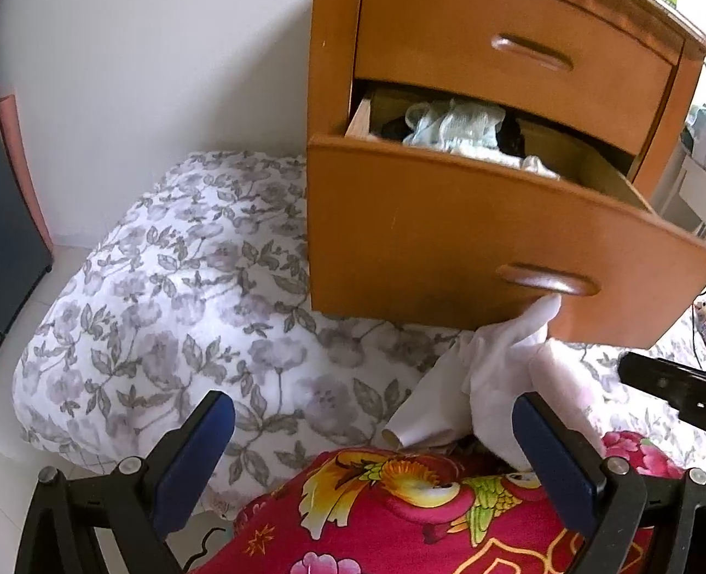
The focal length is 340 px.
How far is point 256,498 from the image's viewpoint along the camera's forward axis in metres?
0.246

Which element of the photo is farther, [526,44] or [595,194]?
[526,44]

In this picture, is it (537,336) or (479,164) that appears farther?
(537,336)

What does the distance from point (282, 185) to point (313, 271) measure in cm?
45.4

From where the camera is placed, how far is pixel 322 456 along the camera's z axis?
238 mm

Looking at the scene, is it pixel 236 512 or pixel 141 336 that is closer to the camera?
pixel 236 512

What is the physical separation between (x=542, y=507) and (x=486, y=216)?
17.8 centimetres

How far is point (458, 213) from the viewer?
0.199m

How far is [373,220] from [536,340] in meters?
0.142

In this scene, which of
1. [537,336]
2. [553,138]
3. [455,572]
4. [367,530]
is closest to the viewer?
[455,572]

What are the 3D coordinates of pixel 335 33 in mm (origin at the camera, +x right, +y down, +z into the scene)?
(-22, -260, 273)

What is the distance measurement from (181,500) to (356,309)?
218mm

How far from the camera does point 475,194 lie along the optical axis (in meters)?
0.187

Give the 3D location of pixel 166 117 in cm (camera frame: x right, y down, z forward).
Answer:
(-51.1, -46.0, 72.3)

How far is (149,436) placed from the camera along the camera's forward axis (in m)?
0.297

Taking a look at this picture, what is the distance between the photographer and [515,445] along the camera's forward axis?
18.7cm

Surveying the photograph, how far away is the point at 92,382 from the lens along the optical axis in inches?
12.94

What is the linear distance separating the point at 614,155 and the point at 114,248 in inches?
32.91

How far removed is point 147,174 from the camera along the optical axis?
2.812 ft

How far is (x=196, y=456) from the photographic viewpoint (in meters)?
0.080

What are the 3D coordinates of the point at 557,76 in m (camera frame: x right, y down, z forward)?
(0.220, -0.236, 0.265)

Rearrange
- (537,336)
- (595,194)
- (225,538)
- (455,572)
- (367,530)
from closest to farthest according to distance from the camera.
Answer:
(455,572), (367,530), (595,194), (537,336), (225,538)

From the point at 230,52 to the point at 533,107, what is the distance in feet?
2.180
